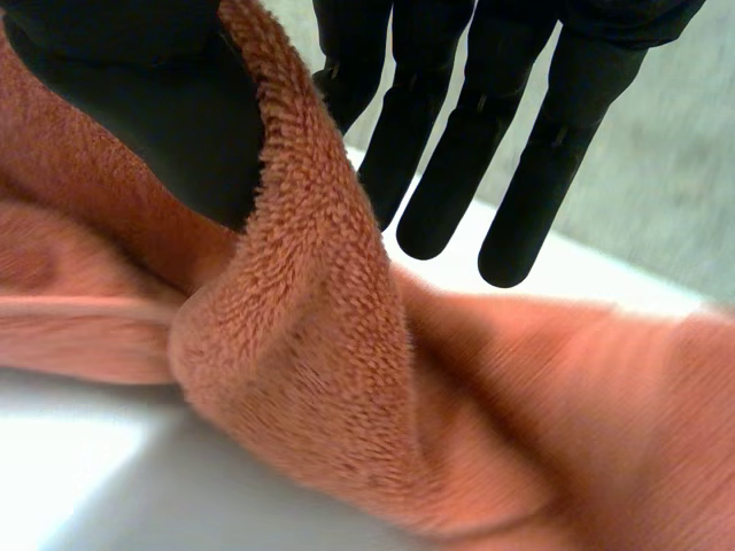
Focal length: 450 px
please estimate depth for the point at (645,265)

61.0 cm

At what distance from the camera does the point at (470,226) appear?

52.6 cm

Compute the norm of the vector from the point at (585,279) to the point at (626,201).

17.6 cm

distance from the point at (374,121) to the point at (649,111)?

35.1 cm

How far is the point at (374,121) from me, looking through this camera?

65.8 cm

How far is the point at (470,226) to the point at (645,265)?

27.7 cm

Please compare the point at (585,279) and the point at (626,201) and say which is nearer to the camera.

The point at (585,279)

